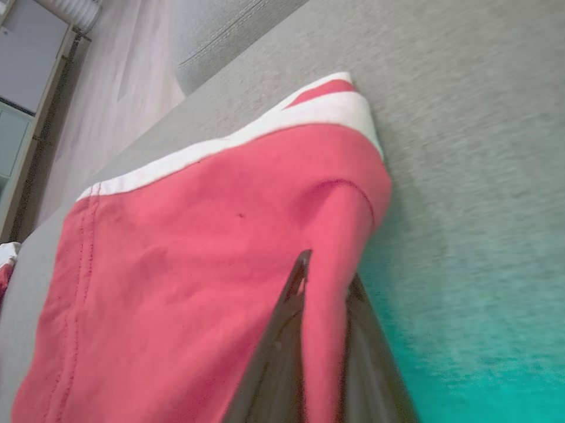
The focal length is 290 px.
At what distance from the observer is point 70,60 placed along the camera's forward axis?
2.704m

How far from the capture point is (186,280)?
116 millimetres

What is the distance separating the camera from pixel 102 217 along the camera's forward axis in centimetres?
15.3

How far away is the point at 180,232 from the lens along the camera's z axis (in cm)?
12.9

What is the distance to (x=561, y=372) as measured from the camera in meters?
0.059

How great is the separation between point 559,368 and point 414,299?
0.130 feet

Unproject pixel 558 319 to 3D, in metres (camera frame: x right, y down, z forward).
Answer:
(0.071, 0.028, 0.063)

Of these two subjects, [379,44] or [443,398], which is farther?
[379,44]

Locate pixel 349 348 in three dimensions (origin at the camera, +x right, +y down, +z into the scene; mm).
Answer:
(15, 31, 62)

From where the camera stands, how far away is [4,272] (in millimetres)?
420

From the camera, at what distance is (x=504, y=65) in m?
0.095

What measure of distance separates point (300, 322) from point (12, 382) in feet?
1.197

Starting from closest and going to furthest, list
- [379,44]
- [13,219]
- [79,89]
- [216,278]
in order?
[216,278], [379,44], [13,219], [79,89]

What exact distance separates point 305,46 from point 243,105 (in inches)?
1.98

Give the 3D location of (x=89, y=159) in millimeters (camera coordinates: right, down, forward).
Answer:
(-973, -261, 1604)

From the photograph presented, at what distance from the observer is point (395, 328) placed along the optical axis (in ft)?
0.285

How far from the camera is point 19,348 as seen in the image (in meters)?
0.294

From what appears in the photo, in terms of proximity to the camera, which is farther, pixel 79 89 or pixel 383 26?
pixel 79 89

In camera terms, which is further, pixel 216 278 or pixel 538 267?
pixel 216 278

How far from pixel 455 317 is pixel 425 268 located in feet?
0.056

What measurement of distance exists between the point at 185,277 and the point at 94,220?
0.069m

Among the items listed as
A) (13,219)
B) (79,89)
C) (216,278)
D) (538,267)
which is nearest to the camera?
(538,267)
